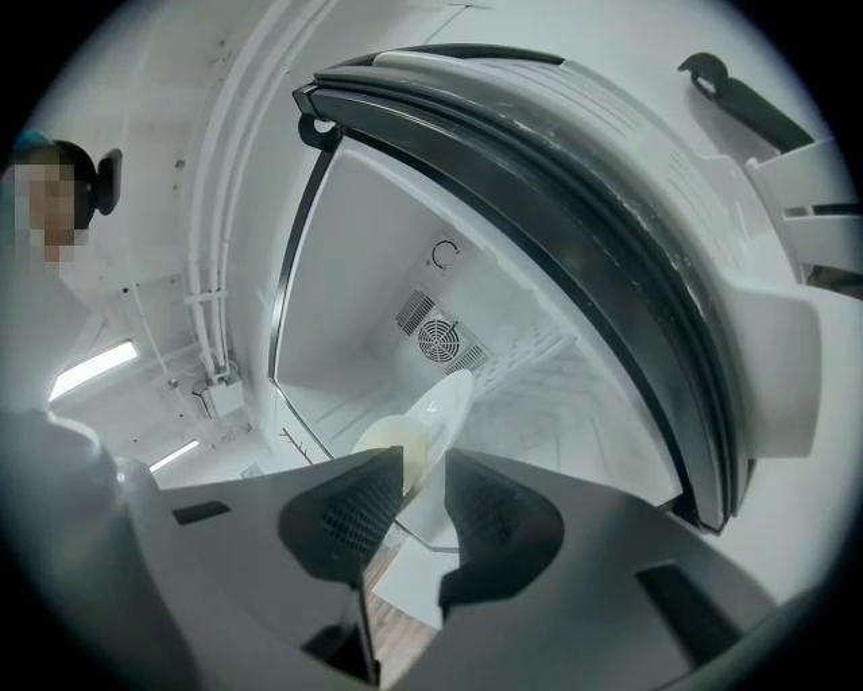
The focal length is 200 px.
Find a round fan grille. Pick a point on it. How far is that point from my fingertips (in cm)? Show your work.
Where the fingertips would meet: at (414, 443), depth: about 10.7 cm
Round fan grille: at (438, 339), depth: about 36.8 cm
Ahead = object depth - fingertip depth = 36.8 - 10.7 = 26.1 cm
Right of the fingertips: about 2.9 cm
Down from the fingertips: about -6.7 cm
Distance = sqrt(ahead^2 + right^2 + down^2) = sqrt(26.1^2 + 2.9^2 + (-6.7)^2) = 27.1 cm
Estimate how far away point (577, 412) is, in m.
0.276
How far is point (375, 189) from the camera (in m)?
0.174
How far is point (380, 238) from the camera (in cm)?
24.3
